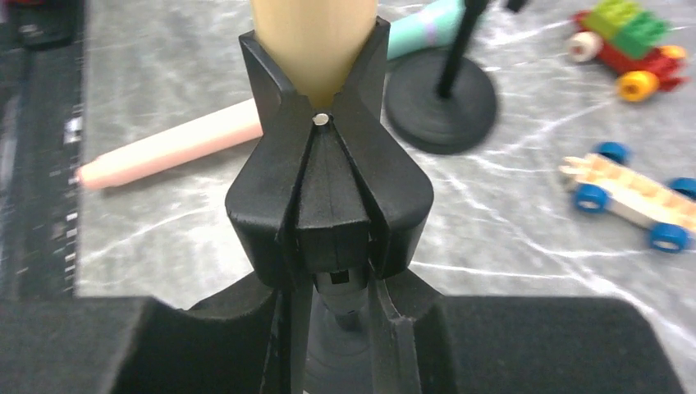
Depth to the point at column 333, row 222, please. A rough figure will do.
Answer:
around 68mm
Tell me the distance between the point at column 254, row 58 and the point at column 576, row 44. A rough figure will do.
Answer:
around 382mm
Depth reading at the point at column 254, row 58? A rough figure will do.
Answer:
around 102mm
